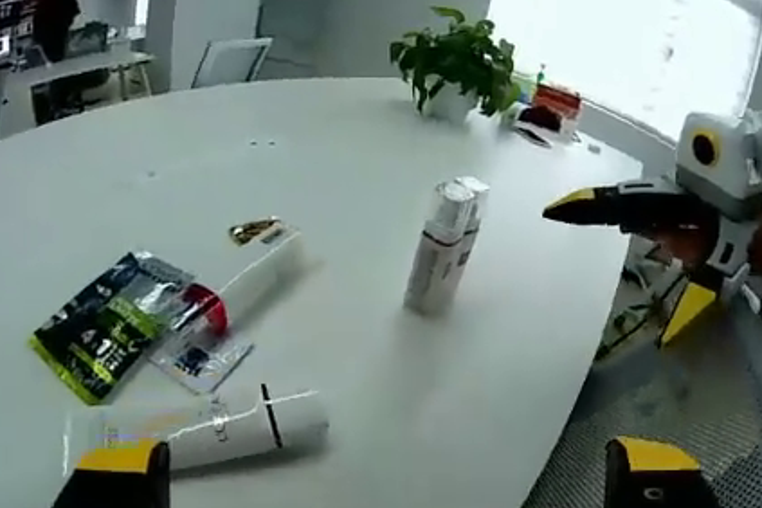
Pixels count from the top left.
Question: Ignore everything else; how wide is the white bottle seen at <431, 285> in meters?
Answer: 0.036 metres

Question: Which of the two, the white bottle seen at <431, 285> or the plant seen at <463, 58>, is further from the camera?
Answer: The plant

